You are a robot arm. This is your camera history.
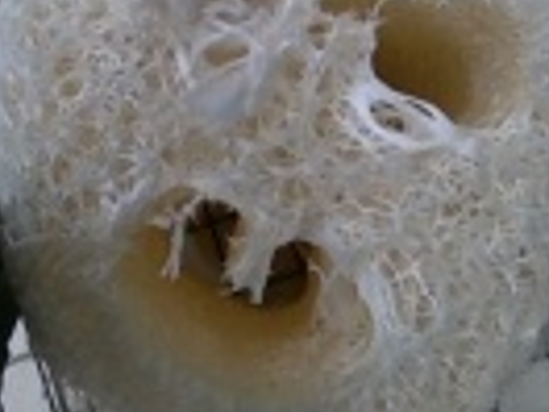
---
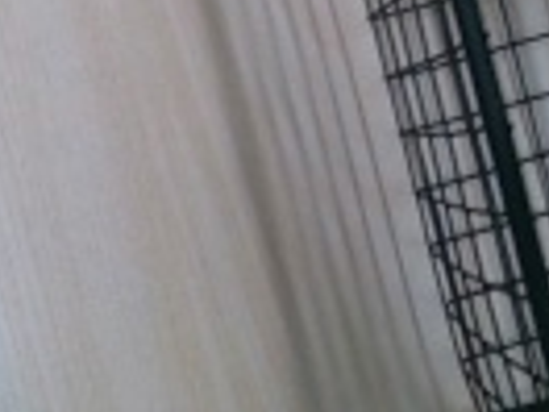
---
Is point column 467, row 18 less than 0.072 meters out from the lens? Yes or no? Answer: No.
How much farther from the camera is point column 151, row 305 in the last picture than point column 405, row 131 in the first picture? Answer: 0.133 meters.
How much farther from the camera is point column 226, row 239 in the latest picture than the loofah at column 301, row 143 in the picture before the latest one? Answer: 0.135 meters.
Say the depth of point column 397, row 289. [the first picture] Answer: ~0.072 meters.
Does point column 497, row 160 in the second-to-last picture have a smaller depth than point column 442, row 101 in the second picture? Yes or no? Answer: Yes.
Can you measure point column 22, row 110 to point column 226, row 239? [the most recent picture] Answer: ~0.054 meters.
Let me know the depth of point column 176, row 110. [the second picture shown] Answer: ~0.201 meters.
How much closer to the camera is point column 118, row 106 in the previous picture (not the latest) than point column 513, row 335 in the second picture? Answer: 0.145 meters.
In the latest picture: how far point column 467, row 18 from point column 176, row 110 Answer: ~0.092 meters.
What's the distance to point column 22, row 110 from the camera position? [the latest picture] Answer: ~0.198 meters.
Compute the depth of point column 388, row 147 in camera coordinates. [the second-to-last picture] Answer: ~0.070 meters.
